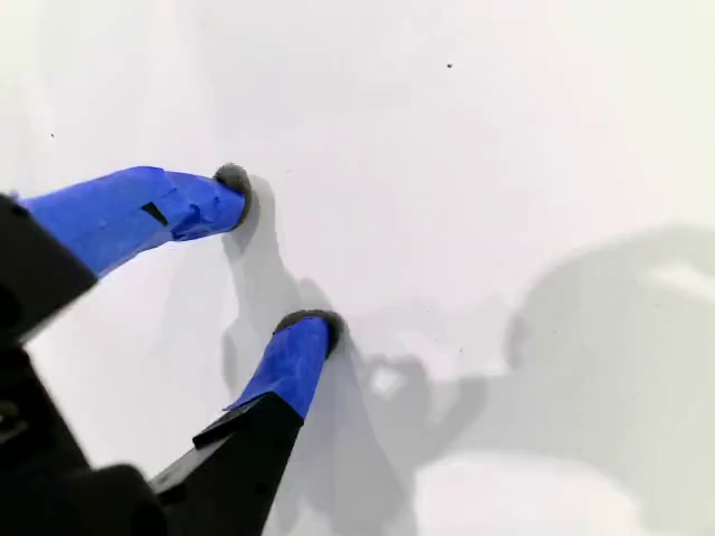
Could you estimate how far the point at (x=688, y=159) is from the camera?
4.0 inches
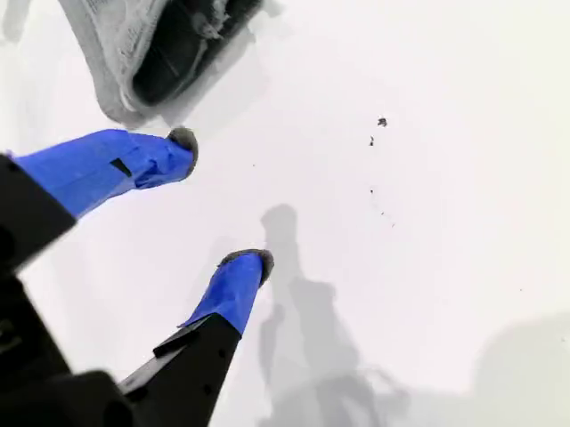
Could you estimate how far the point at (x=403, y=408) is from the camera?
6.5 inches
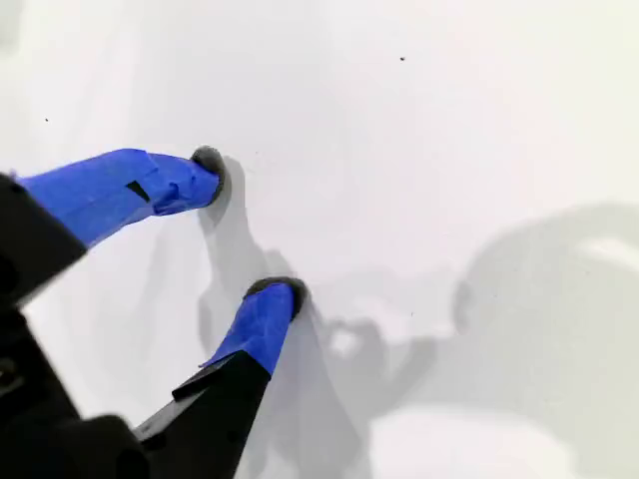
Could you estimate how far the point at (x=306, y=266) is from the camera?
5.8 inches
